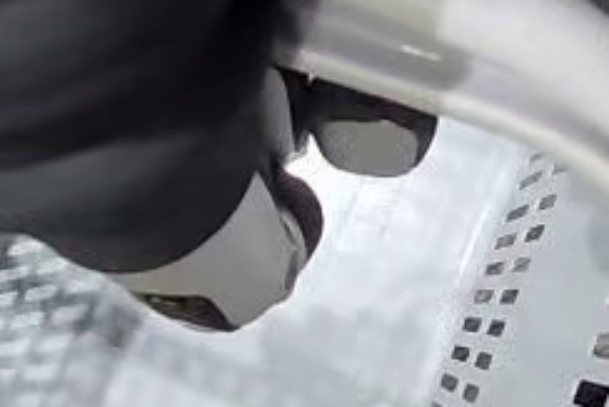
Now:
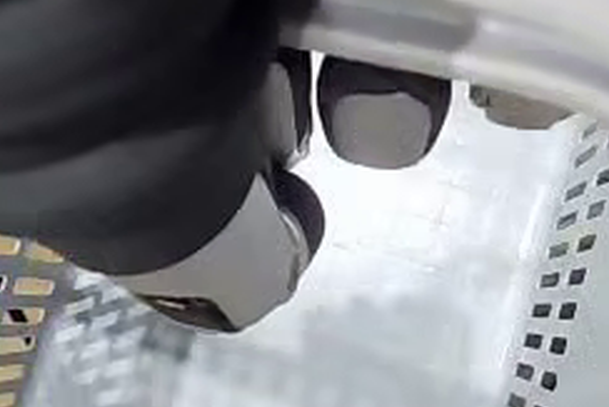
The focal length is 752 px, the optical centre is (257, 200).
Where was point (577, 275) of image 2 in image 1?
[509, 295]
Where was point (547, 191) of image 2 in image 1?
[491, 209]
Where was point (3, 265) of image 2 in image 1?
out of view
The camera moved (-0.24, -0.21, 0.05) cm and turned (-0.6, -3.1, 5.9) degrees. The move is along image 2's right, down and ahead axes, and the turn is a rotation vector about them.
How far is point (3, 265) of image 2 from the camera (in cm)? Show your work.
In image 1: out of view, so can't triangulate
Depth ≈ 32.2 cm
